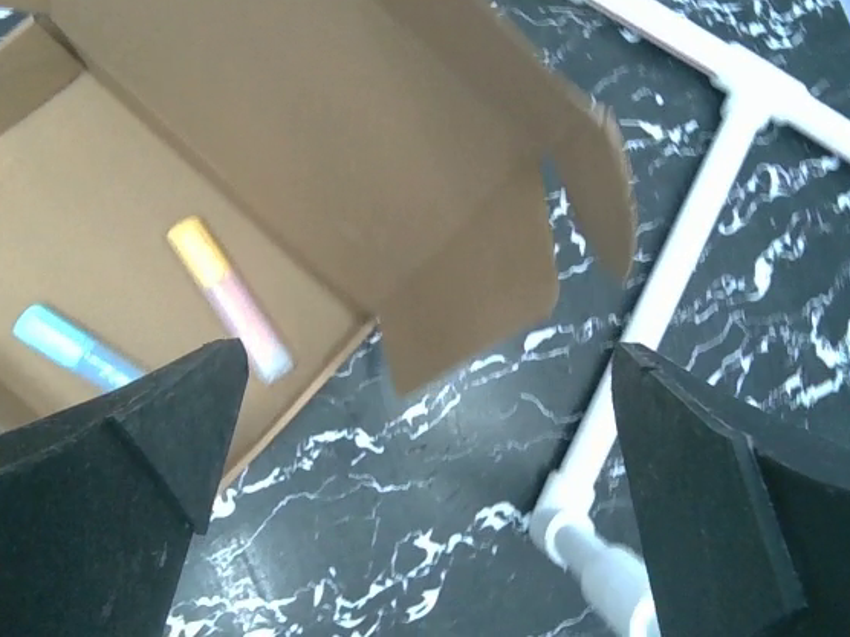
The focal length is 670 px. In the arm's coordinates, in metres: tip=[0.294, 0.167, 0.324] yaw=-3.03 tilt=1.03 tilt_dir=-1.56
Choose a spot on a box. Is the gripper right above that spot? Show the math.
Box: pixel (268, 72)
Spot straight below the gripper: (361, 370)
Error right in the image ≈ -0.052 m
Error up in the image ≈ 0.137 m
Image right, in the arm's axes = (cos(yaw), sin(yaw)) = (cos(-3.03), sin(-3.03)) = (-0.994, -0.111)
Image up, in the arm's axes = (-sin(yaw), cos(yaw)) = (0.111, -0.994)
Move = error right · image right + error up · image up = -0.052 · (-0.994, -0.111) + 0.137 · (0.111, -0.994) = (0.067, -0.130) m
Goal = tip + move = (0.294, 0.167) + (0.067, -0.130) = (0.361, 0.037) m
Length of the move = √(0.067² + (-0.130)²) = 0.146 m
Lined up (within 0.02 m)? 0.146 ≥ 0.02, so no
